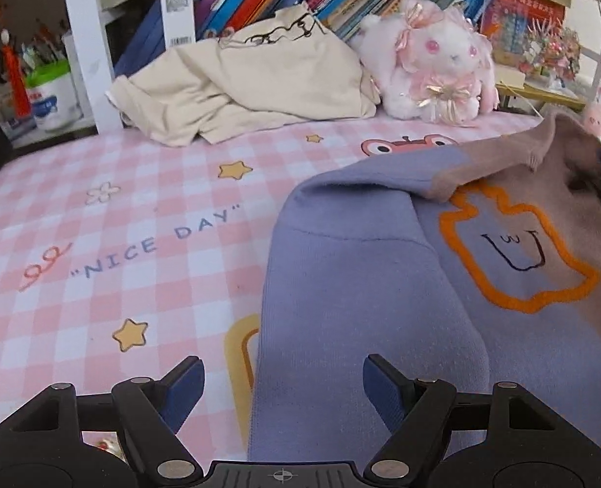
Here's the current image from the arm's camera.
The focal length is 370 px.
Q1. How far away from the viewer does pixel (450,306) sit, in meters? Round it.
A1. About 0.21 m

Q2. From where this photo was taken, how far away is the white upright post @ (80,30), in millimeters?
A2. About 338 mm

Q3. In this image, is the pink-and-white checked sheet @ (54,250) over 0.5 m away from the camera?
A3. Nope

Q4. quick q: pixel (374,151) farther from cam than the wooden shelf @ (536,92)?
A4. Nope

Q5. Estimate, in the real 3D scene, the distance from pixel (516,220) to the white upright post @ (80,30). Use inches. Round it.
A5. About 21 in

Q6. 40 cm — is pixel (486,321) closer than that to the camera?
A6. Yep

